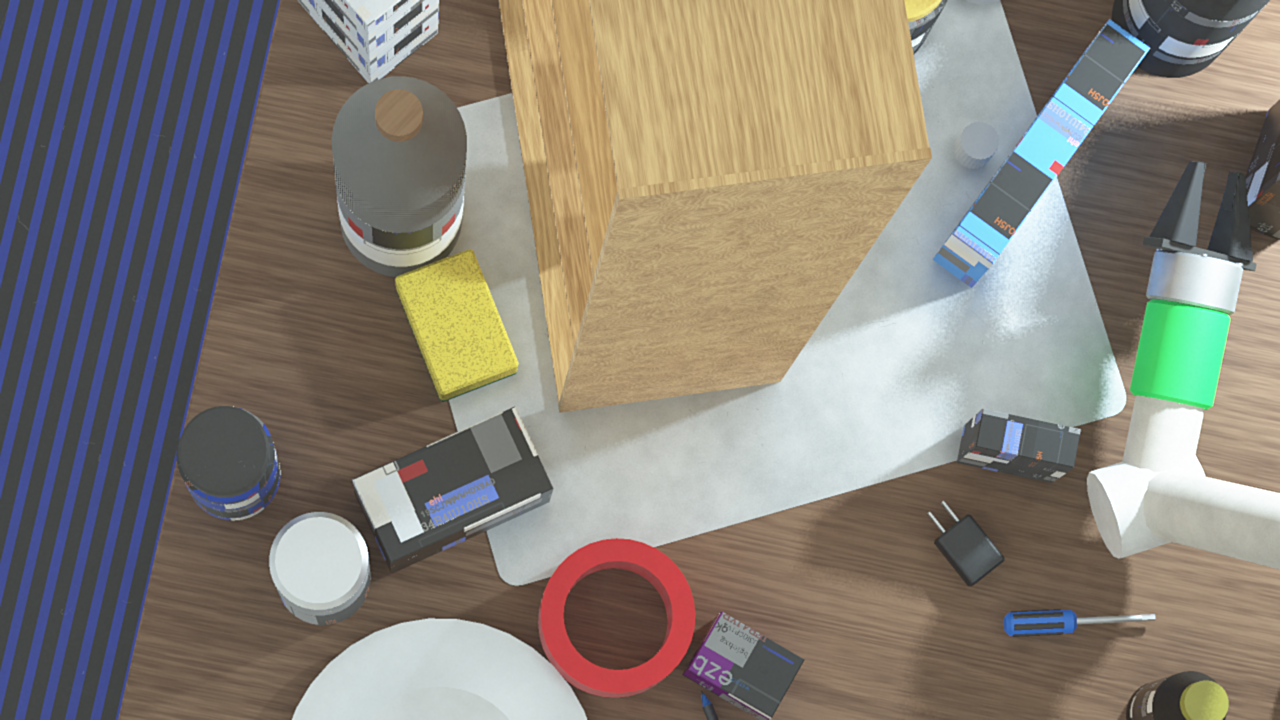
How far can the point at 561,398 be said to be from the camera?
2.291 m

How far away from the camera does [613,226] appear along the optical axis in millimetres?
1709

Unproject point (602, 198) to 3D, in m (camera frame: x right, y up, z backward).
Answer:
(-0.022, 0.093, -1.883)

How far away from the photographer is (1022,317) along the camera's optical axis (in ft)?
7.778

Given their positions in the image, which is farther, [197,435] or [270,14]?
[270,14]

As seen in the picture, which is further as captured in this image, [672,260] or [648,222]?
[672,260]

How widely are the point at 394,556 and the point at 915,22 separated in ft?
1.702

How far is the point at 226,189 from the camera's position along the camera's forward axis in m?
3.300

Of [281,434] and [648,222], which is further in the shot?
[281,434]

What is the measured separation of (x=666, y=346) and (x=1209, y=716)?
1.466ft

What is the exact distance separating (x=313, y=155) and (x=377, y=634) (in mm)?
351

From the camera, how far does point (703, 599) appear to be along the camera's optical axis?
2.321 meters

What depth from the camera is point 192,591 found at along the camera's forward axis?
7.538 feet

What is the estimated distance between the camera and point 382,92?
2.096m

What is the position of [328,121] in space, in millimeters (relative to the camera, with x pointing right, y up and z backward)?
(-225, 172, -2361)

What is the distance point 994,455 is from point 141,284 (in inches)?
49.20

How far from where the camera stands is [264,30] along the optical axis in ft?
10.926

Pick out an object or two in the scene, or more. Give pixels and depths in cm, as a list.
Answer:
- sponge (456, 325): 230.6 cm
- charger (967, 548): 232.0 cm
